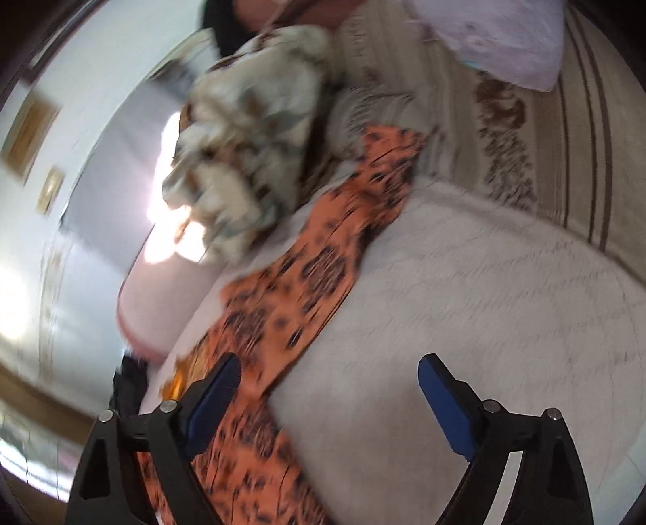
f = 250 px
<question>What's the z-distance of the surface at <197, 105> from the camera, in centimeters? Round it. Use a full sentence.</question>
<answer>In this image, the depth of the surface at <197, 105> is roughly 33cm.</answer>
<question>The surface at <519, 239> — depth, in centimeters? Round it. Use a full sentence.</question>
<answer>Along the camera's viewing axis, the surface at <519, 239> is 17cm out.</answer>
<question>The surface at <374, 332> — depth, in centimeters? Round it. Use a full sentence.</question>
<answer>The surface at <374, 332> has a depth from the camera of 23cm.</answer>
